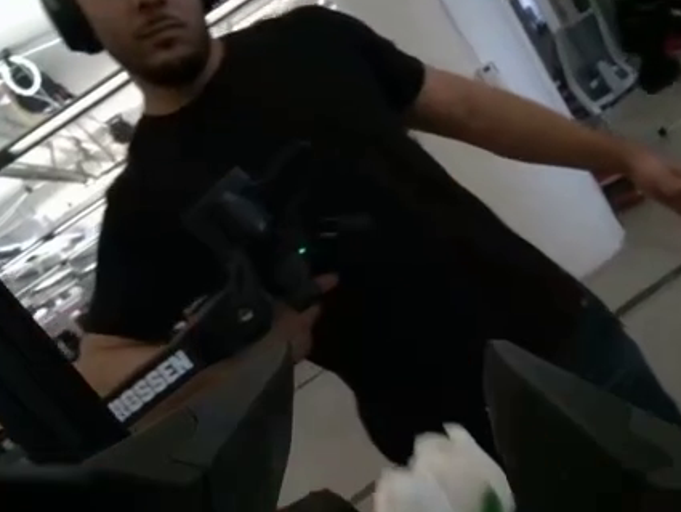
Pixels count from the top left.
### Give me the depth of the spot at (423, 111). Answer in cm.
70.4

### Say the depth of the spot at (20, 119). Answer in cm.
317.7

### Answer this for the image: the spot at (606, 82) closer to the camera than the spot at (584, 390)?
nope

### distance the spot at (20, 119) and the spot at (233, 106)
Answer in cm.
322.3

### How far into the scene is the spot at (580, 65), counting from the camera in cm?
342.4

### Give the depth of the spot at (233, 106) relative to the camera. Answer in cm.
60.4

### Would the spot at (120, 238) be more than 100 cm from the camera in this shot?
nope

